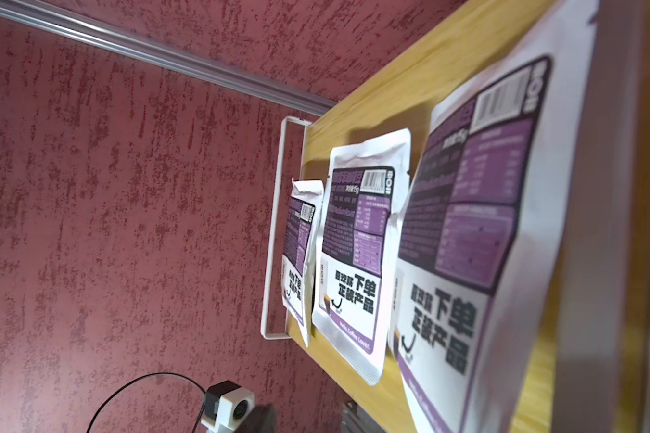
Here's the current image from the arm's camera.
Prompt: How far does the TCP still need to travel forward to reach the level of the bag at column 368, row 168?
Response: Approx. 12.4 cm

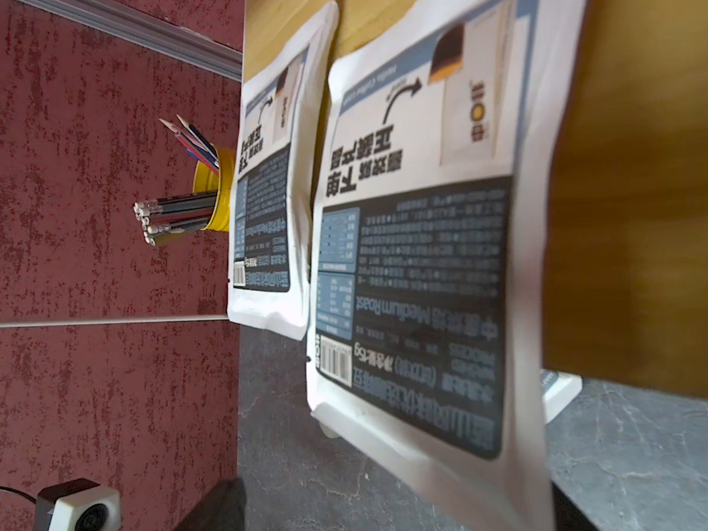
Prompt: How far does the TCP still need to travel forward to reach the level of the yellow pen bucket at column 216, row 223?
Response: Approx. 35.0 cm

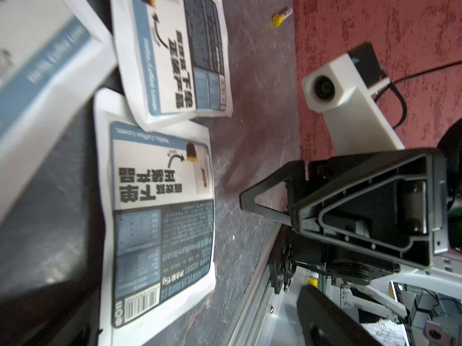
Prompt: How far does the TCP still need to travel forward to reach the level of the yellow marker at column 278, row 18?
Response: Approx. 35.1 cm

